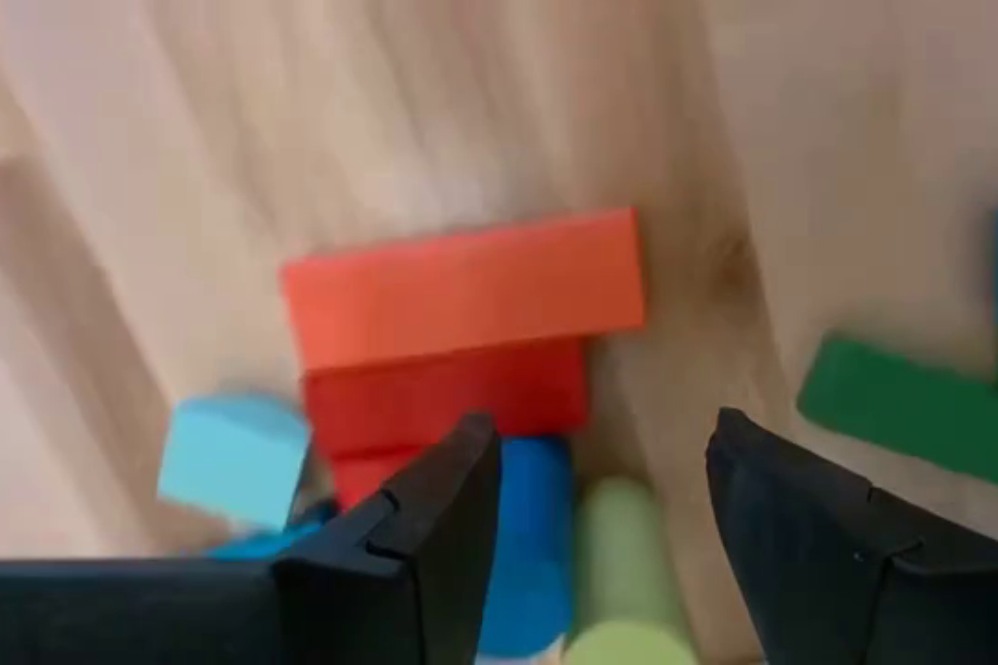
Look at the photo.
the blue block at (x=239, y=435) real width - 3.7 cm.
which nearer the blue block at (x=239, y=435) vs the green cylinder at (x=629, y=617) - The green cylinder.
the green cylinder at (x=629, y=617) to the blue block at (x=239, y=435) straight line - 11.0 cm.
